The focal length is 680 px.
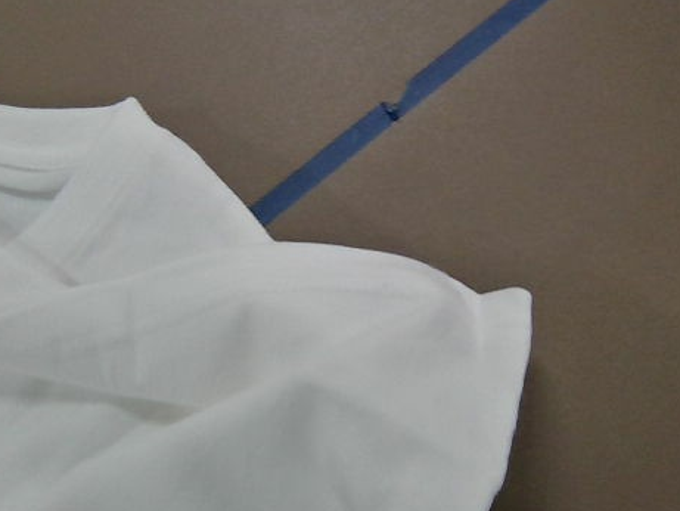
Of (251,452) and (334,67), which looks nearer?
(251,452)

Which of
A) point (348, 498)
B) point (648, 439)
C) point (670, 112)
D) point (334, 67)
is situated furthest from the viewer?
point (334, 67)

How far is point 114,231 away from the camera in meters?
0.264

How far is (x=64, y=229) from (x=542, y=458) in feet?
0.652

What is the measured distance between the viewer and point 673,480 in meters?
0.233

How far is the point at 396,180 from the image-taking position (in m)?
0.279

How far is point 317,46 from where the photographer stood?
11.95 inches

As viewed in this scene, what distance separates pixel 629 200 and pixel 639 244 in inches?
0.70

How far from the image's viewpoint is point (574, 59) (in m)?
0.278

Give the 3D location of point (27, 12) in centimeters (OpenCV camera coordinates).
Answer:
(-15.4, -12.0, 34.1)

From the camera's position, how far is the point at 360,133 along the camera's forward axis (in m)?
0.287

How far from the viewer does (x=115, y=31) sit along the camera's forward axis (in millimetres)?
327

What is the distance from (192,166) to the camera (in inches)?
10.63

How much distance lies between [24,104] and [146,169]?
0.096 metres

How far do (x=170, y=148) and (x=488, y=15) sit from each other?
0.146 m

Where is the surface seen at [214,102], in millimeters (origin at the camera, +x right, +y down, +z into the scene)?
(-56, -68, 305)

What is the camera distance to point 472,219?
0.877ft

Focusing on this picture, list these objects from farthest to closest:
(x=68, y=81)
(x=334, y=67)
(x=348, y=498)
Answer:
(x=68, y=81) → (x=334, y=67) → (x=348, y=498)

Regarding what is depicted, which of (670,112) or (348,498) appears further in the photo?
(670,112)

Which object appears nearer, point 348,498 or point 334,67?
point 348,498

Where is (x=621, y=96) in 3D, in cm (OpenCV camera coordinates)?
(11.3, -6.4, 27.0)

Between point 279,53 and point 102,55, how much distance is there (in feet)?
0.284

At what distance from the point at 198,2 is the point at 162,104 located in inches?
2.13
